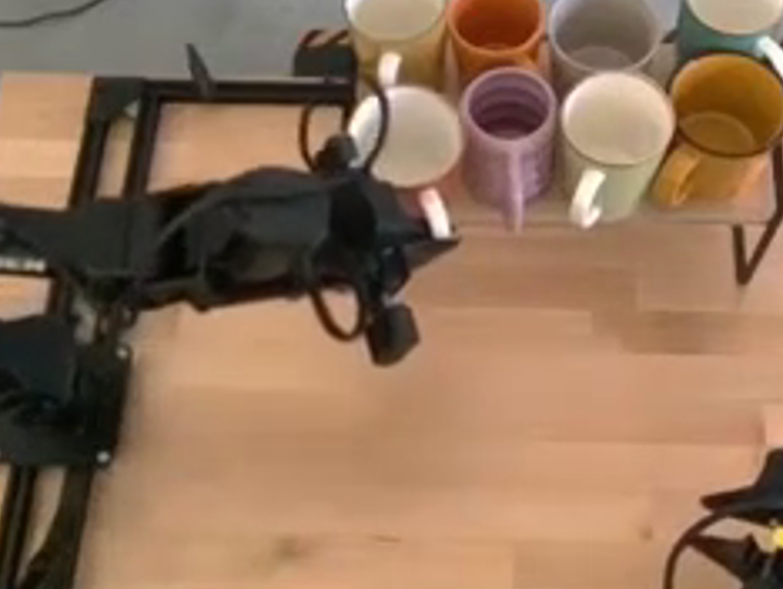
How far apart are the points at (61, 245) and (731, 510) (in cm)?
54.0
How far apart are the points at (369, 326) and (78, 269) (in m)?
0.212
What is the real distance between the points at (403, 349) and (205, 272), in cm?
15.6
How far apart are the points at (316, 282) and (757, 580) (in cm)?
38.5
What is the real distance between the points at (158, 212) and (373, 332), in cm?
17.9
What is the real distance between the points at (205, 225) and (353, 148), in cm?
14.8
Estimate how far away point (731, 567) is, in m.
0.820
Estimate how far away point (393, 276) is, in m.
0.820
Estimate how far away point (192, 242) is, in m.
0.732
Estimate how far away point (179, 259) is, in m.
0.746
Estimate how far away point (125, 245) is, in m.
0.727
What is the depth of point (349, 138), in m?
0.838
